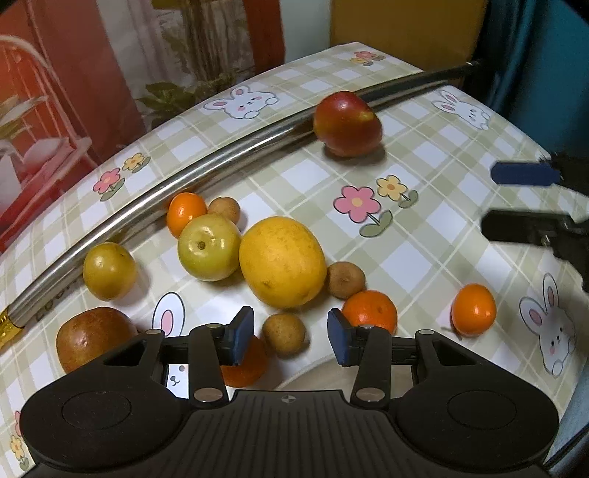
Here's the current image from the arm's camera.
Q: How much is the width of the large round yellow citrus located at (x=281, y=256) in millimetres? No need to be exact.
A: 49
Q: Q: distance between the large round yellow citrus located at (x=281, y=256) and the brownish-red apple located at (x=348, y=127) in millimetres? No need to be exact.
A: 135
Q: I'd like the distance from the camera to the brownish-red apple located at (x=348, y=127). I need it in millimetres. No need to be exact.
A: 215
